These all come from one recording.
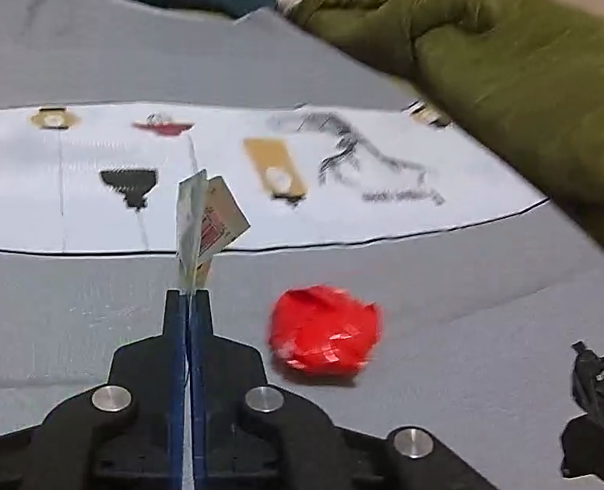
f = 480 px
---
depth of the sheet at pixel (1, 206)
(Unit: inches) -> 13.7 inches.
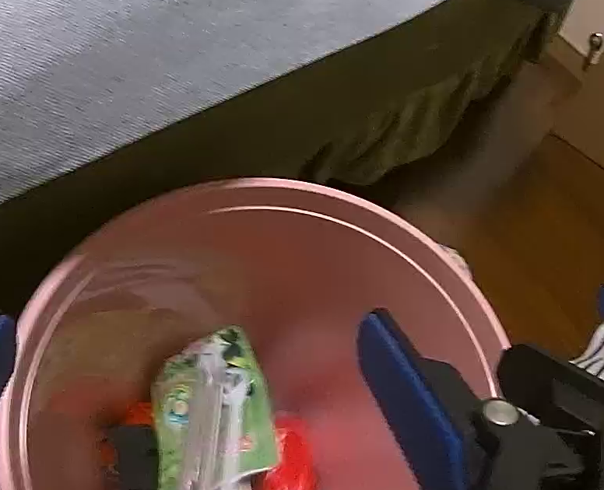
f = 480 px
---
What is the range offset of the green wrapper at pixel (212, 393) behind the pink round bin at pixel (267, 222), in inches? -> 2.8 inches.
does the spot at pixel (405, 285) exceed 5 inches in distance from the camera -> Yep.
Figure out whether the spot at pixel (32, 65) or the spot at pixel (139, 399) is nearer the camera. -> The spot at pixel (32, 65).
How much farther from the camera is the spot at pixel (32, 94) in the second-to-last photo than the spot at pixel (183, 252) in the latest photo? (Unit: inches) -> 11.4 inches.
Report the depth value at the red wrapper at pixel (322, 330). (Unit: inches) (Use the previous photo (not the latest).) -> 12.5 inches.
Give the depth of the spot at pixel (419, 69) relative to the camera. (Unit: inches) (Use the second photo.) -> 15.5 inches.
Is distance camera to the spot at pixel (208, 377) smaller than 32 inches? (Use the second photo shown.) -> Yep.
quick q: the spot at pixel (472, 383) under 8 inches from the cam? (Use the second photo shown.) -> Nope.
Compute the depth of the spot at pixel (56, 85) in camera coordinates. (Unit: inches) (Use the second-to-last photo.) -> 22.7 inches.
